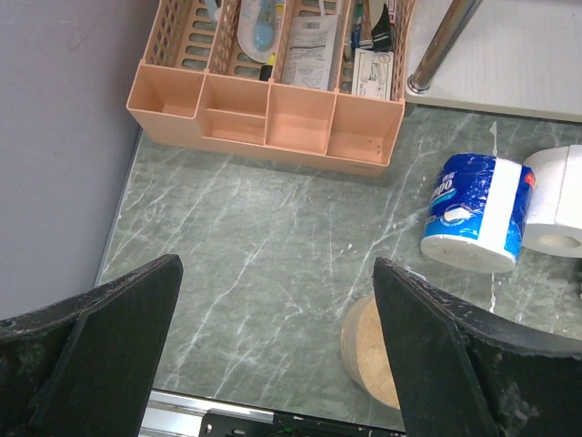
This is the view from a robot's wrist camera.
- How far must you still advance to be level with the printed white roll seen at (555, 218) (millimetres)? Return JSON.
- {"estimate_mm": 175}
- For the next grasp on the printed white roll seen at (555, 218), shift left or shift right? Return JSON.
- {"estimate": "right"}
